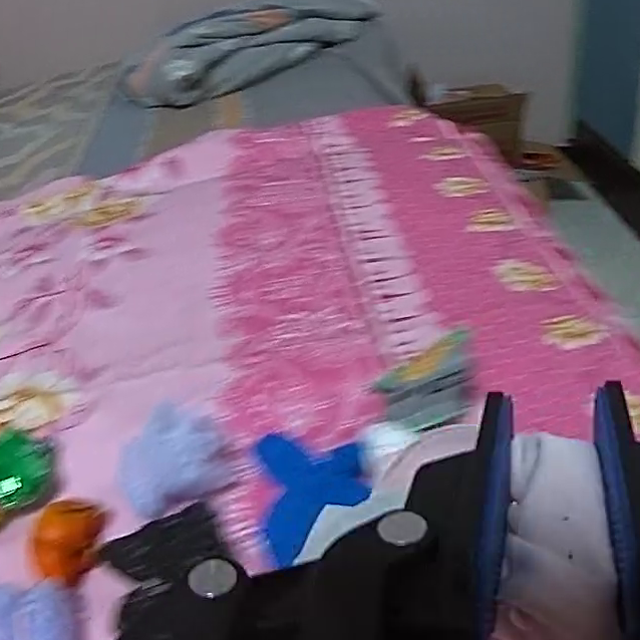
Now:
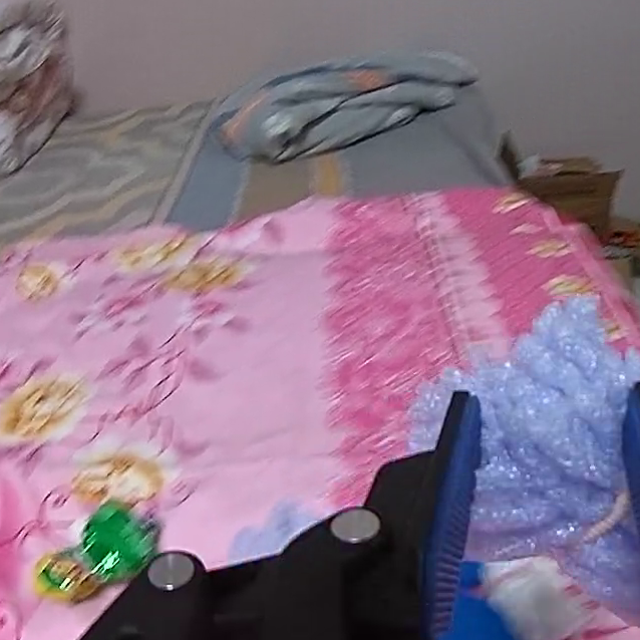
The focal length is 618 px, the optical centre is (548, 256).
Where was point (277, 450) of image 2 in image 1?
[169, 362]
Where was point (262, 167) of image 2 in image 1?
[167, 113]
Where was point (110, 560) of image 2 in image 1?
[10, 484]
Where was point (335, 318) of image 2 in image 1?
[228, 234]
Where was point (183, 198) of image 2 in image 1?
[90, 152]
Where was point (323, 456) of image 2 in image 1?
[213, 362]
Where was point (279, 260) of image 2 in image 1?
[178, 191]
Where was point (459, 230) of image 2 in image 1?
[355, 145]
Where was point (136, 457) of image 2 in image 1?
[39, 388]
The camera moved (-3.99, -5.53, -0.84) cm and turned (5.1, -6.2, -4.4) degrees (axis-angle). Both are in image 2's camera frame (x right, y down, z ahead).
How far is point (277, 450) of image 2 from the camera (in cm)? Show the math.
Match in image 1: (169, 362)
Lens distortion: too large to triangulate
Estimated depth ≈ 43.6 cm
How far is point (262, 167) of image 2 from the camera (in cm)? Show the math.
Match in image 1: (167, 113)
Lens distortion: too large to triangulate
Estimated depth ≈ 107.2 cm
